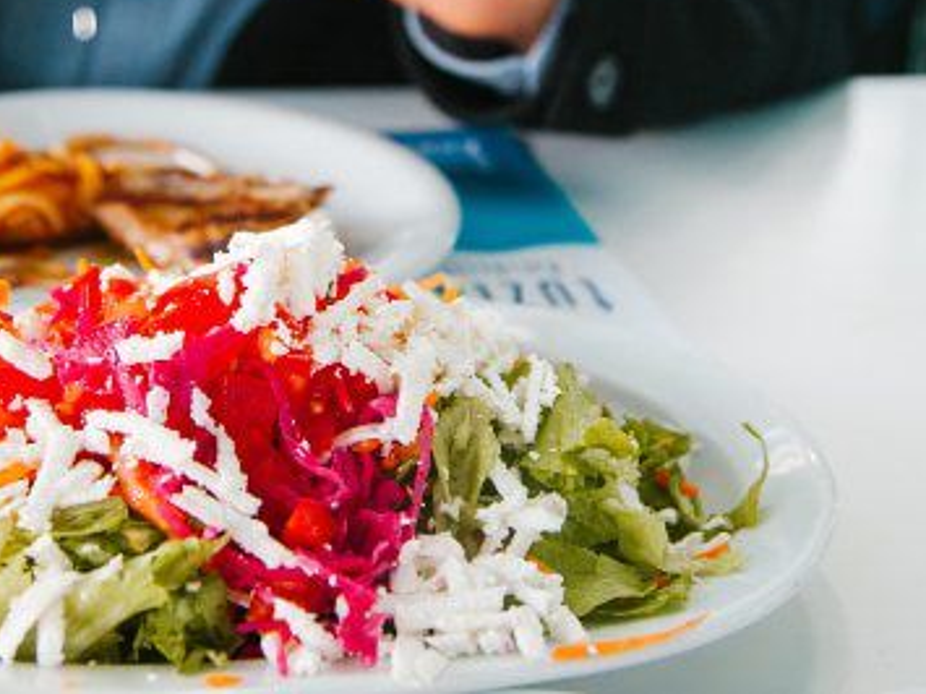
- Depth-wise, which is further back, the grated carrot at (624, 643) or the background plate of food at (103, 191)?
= background plate of food
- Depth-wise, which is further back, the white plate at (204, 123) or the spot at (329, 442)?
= white plate at (204, 123)
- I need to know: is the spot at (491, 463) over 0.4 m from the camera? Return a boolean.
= True
